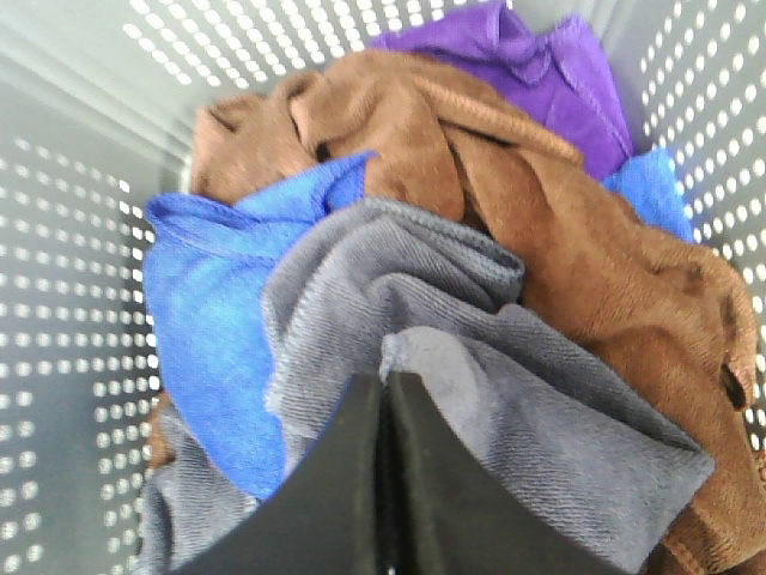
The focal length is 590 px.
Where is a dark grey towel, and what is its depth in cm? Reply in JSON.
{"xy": [587, 454], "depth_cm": 18.0}
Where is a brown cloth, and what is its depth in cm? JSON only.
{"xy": [661, 308], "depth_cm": 19.9}
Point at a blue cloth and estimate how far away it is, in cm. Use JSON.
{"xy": [211, 260], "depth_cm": 24.7}
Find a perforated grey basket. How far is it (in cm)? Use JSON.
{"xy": [104, 78], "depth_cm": 25.3}
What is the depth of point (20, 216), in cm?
21.6
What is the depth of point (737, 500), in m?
0.197
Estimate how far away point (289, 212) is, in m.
0.246
